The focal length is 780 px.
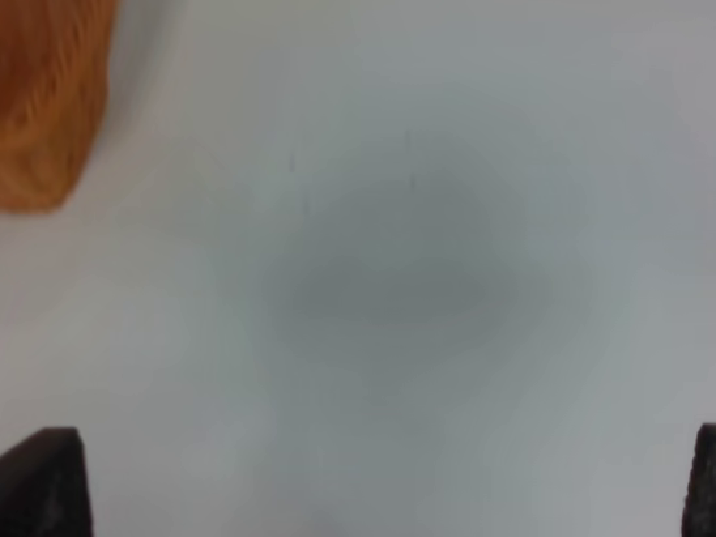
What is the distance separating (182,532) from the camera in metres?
0.365

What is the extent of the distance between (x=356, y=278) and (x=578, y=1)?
0.265m

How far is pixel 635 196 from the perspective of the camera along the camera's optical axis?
45.4cm

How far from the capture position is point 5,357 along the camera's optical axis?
1.395 feet

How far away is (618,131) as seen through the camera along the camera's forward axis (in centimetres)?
48.1

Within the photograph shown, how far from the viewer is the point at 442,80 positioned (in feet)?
1.695

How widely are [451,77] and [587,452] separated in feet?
0.855

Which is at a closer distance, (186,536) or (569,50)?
(186,536)

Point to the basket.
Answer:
(15, 93)

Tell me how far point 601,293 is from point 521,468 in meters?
0.108

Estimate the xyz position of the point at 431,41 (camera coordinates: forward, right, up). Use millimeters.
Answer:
(538, 50, 154)

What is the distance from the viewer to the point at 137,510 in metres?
0.373

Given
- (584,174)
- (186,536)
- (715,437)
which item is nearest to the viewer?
(715,437)

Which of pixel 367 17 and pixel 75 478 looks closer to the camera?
pixel 75 478

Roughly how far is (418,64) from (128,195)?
20.6 cm

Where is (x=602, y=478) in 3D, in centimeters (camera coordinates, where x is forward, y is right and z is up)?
(36.6, 11.3, -9.7)

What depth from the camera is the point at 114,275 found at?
0.450 metres

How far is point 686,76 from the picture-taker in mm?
502
